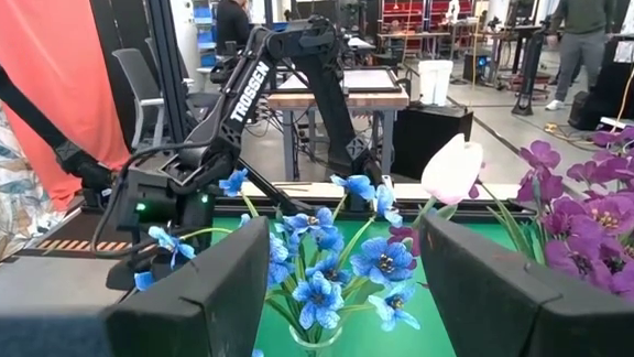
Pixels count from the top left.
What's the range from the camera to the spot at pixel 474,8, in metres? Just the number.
5.082
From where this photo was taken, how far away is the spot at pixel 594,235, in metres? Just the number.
0.200
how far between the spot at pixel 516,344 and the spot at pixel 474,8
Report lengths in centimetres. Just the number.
601.4
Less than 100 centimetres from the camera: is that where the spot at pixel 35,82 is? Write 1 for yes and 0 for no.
0
